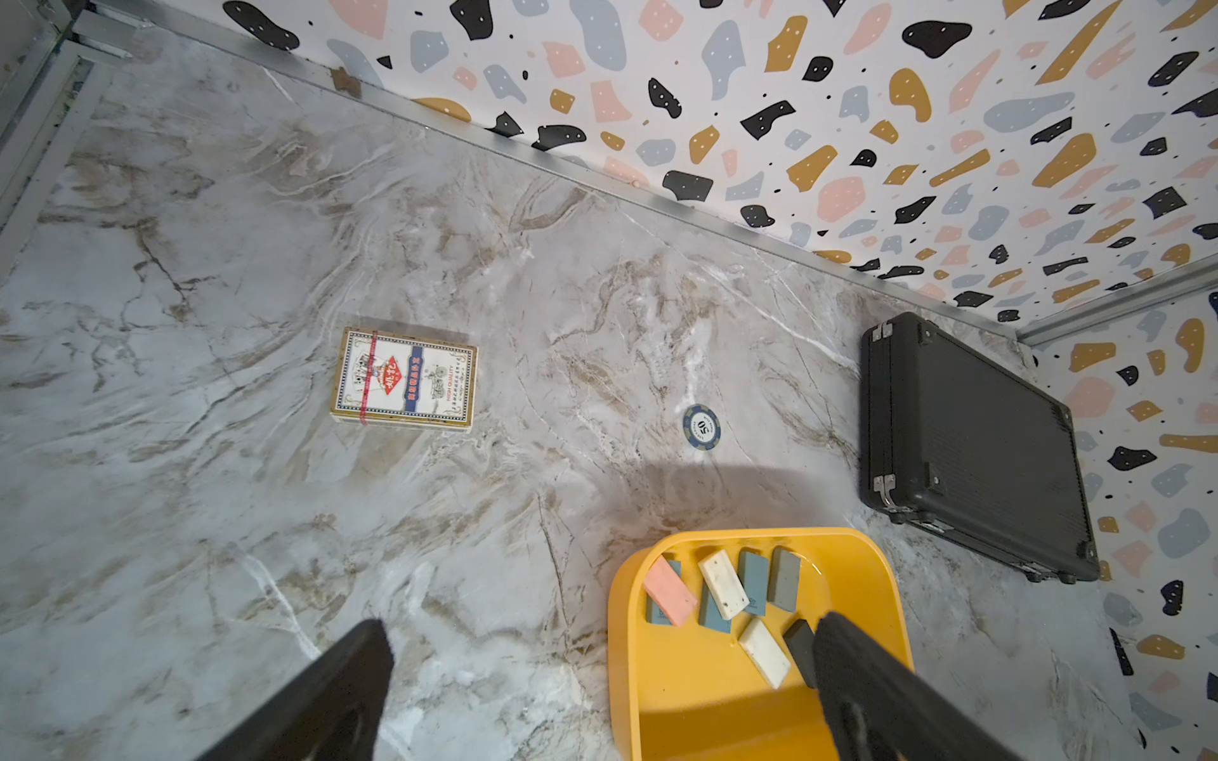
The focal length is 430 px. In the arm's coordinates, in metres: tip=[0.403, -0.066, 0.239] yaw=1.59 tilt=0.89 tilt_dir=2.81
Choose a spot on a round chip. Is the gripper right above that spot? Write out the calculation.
Round chip: at (700, 421)
Spot straight below the gripper: (475, 587)
Offset right in the image ≈ 0.189 m
Offset up in the image ≈ 0.128 m
Image right, in the arm's axes = (cos(yaw), sin(yaw)) = (cos(1.59), sin(1.59)) = (-0.019, 1.000)
Image up, in the arm's axes = (-sin(yaw), cos(yaw)) = (-1.000, -0.019)
Move = offset right × image right + offset up × image up = 0.189 × (-0.019, 1.000) + 0.128 × (-1.000, -0.019) = (-0.132, 0.187) m
Target = tip + move = (0.403, -0.066) + (-0.132, 0.187) = (0.271, 0.121) m
Length of the move = √((-0.132)² + 0.187²) = 0.229 m
Lined up (within 0.02 m)? 0.229 ≥ 0.02, so no
